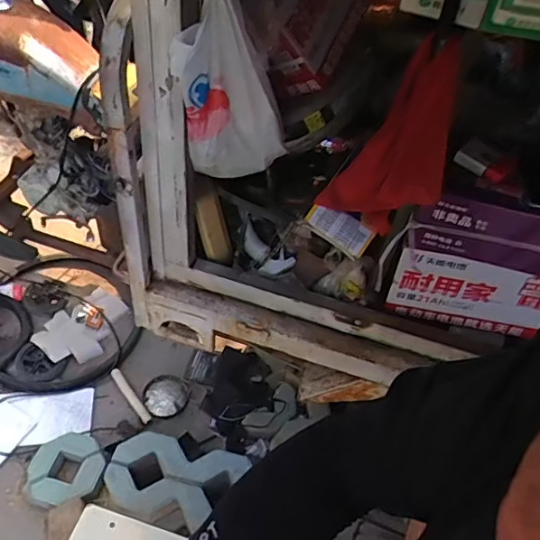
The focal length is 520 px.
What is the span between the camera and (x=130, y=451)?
53.71 inches

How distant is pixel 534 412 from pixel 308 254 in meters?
0.866

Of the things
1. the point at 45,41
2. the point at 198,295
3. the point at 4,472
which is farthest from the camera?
the point at 4,472

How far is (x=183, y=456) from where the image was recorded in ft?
4.450

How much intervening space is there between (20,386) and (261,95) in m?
1.310

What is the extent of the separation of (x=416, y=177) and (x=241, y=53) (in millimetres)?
357

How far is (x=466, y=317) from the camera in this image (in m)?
1.102

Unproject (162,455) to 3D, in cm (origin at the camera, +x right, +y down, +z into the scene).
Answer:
(-28.0, 48.2, 136.2)

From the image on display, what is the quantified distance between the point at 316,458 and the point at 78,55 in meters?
1.342

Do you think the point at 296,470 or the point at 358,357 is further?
the point at 358,357

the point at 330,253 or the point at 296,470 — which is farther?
the point at 330,253

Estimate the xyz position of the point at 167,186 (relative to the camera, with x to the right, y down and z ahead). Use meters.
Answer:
(-0.196, -0.160, 1.003)

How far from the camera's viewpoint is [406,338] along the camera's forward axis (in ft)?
3.582

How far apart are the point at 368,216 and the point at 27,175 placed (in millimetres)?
1154

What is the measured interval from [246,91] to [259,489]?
652 millimetres

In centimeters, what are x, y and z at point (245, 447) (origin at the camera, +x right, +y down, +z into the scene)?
(-7.7, 54.8, 162.1)

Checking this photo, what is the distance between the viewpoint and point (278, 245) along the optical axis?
117.8cm

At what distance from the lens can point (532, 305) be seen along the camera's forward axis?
103.9cm

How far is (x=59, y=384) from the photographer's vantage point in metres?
1.705

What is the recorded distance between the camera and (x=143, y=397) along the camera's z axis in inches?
66.54

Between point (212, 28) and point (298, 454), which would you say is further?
point (212, 28)

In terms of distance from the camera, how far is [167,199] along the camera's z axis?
40.51 inches

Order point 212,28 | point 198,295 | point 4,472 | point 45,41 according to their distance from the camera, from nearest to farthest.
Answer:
point 212,28 → point 198,295 → point 45,41 → point 4,472
